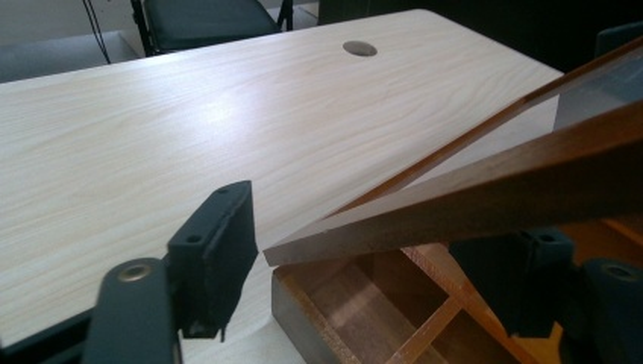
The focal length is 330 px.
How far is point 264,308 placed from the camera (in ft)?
0.650

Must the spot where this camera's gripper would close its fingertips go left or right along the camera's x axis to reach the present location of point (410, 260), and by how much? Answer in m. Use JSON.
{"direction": "right", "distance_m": 0.038}

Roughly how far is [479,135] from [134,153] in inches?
11.16

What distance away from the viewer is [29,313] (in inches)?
7.09

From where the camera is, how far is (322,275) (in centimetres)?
20.5

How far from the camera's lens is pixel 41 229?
0.705 feet

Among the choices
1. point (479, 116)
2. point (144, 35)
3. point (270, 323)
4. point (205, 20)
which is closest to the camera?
point (270, 323)

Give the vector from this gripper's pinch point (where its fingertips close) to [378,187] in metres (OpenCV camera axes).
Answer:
(0.026, -0.004, 0.092)

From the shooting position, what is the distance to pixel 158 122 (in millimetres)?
304

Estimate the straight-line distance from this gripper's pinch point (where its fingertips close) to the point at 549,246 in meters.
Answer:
0.060

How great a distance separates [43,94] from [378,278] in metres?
0.348

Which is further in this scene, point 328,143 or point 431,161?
point 328,143

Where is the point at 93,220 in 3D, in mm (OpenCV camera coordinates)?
(-157, 26, 224)

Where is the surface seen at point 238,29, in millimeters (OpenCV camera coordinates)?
(-248, -458, 982)

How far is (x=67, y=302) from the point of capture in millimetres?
186

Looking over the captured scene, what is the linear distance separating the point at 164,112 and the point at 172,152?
59 millimetres

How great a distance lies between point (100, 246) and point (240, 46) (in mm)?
309

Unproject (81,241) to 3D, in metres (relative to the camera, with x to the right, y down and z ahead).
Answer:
(-0.156, 0.039, 0.212)

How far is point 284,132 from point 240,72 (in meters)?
0.121

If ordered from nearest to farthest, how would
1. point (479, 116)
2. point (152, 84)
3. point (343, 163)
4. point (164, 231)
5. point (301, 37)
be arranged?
point (164, 231)
point (343, 163)
point (152, 84)
point (479, 116)
point (301, 37)

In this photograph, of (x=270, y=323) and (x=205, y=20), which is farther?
(x=205, y=20)

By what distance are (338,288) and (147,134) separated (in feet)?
0.703

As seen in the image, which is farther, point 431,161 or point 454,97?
point 454,97

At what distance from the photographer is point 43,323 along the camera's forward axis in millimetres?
177

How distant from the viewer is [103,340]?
1.89 inches

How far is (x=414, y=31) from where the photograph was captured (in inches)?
21.23

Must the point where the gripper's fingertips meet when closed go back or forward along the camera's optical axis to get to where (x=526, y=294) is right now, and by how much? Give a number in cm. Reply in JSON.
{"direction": "back", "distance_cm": 4.4}
